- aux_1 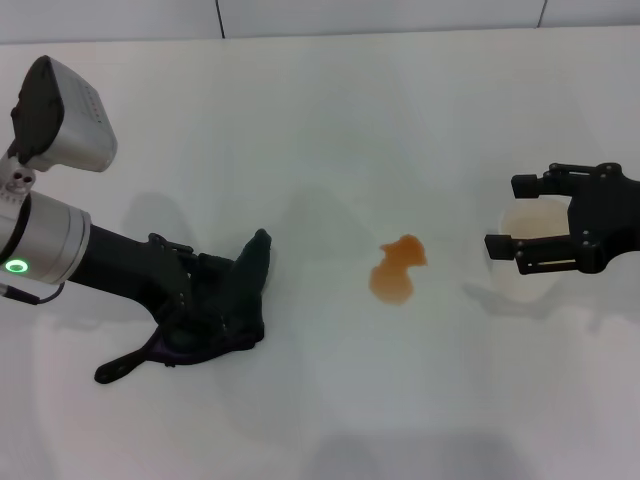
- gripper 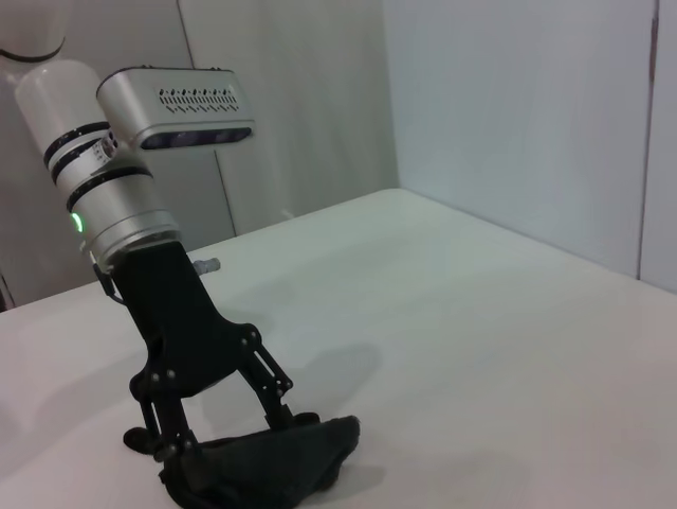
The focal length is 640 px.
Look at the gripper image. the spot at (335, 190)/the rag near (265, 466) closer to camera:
rag near (265, 466)
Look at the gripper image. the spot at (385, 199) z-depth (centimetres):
87.7
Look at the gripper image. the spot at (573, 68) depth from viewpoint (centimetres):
57.7
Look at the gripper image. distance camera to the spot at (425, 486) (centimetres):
40.5
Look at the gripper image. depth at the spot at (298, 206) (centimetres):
162.5
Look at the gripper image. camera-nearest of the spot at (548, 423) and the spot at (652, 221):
spot at (548, 423)
